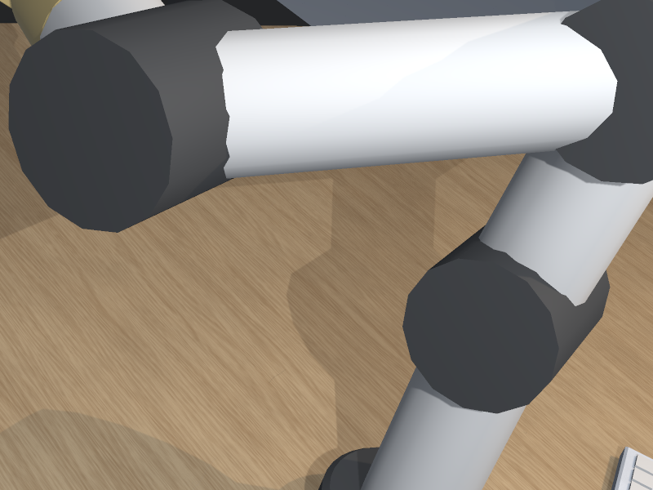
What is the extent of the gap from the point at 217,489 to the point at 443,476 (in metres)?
0.153

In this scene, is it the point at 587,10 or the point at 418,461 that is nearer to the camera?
the point at 587,10

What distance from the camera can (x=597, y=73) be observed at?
53.6cm

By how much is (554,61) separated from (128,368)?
40.7 cm

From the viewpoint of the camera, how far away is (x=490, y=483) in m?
0.835

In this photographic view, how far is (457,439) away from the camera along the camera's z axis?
661mm

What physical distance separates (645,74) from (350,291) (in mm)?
494

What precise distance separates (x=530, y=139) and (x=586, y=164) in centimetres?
3.3

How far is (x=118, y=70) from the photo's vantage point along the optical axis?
470mm

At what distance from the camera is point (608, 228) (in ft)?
1.933

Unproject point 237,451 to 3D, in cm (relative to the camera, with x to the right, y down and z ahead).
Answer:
(-5.9, 13.8, 77.6)

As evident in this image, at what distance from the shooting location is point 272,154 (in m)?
0.517

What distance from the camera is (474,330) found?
0.615m

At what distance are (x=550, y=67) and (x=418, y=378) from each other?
0.218m

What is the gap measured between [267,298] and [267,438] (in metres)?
0.172

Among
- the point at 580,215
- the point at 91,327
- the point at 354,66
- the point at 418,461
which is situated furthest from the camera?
the point at 91,327

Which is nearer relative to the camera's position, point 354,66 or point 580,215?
point 354,66

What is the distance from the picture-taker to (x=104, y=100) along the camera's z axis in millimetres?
478

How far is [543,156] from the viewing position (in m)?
0.590

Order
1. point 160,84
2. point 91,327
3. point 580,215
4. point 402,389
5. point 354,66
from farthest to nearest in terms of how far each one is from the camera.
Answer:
1. point 402,389
2. point 91,327
3. point 580,215
4. point 354,66
5. point 160,84

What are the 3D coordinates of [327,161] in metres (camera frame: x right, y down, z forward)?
(0.001, -0.038, 0.530)

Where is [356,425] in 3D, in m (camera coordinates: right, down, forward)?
(0.022, 0.130, 0.841)
